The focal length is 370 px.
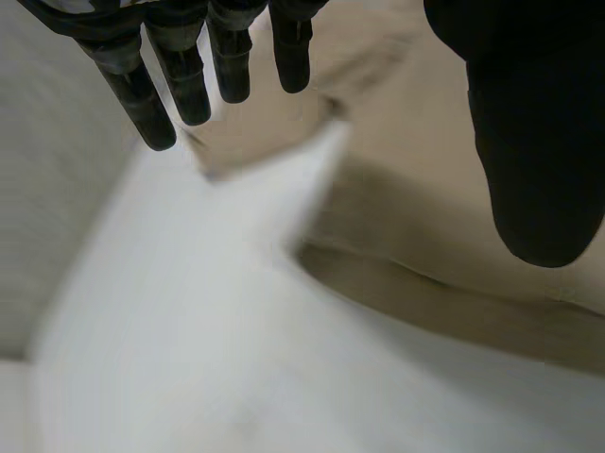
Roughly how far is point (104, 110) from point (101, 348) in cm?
41.4

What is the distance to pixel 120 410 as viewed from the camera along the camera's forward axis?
1.345ft

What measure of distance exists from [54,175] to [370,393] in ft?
2.100

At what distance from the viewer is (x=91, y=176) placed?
668 millimetres

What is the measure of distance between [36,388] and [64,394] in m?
0.107

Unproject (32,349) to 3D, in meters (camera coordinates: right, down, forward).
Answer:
(-0.476, 0.212, 0.646)

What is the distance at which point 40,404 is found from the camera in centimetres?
54.1

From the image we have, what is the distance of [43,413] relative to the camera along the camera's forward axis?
1.713 feet

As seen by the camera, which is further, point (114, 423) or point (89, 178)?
point (89, 178)

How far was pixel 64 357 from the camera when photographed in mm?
553

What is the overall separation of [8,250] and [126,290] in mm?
275

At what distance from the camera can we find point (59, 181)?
63.9cm

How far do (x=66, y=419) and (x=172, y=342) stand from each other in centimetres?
22.0

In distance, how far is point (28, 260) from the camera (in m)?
0.642

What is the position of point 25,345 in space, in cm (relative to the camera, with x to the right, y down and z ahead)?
(-50.5, 21.1, 66.7)

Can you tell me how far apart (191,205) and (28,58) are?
1.224 feet

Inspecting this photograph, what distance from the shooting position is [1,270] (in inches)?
24.43

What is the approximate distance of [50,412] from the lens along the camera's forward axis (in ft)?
1.668

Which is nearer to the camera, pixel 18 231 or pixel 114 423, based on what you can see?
pixel 114 423

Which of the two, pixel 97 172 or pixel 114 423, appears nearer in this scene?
pixel 114 423

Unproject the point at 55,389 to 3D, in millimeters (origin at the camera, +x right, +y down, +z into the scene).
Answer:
(-358, 231, 531)
